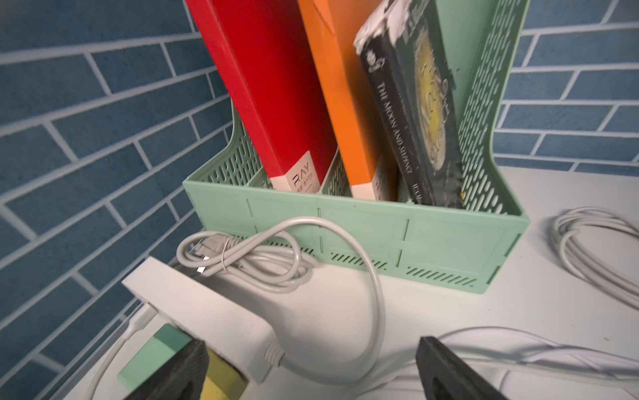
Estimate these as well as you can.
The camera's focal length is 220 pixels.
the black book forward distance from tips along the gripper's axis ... 0.096m
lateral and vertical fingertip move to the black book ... Right: 0.049m, then up: 0.110m
